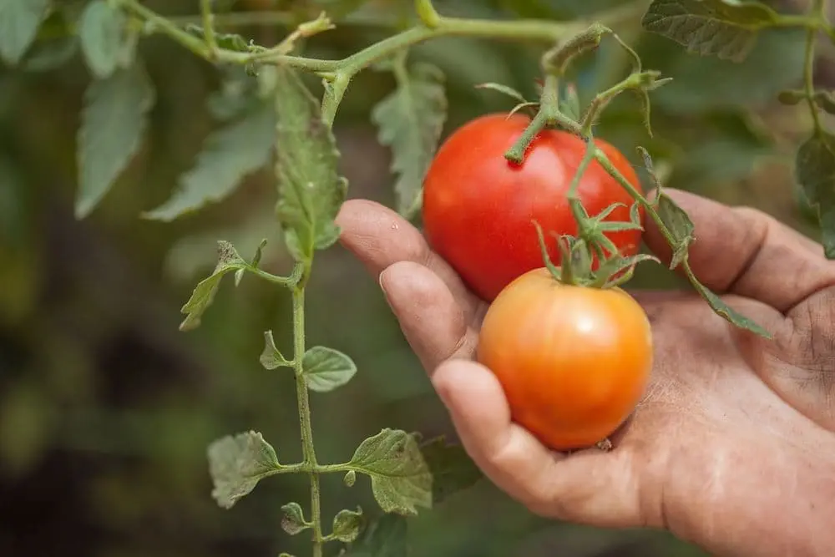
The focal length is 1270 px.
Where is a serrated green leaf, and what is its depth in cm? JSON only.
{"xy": [305, 170], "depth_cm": 35.4}
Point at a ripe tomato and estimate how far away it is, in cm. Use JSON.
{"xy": [514, 199], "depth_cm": 41.5}
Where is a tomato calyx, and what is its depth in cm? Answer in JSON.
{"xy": [584, 259], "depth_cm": 38.9}
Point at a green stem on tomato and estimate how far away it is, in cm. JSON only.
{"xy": [538, 119], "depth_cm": 41.4}
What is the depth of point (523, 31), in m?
0.490
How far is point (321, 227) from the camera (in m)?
0.359
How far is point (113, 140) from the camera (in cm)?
49.0
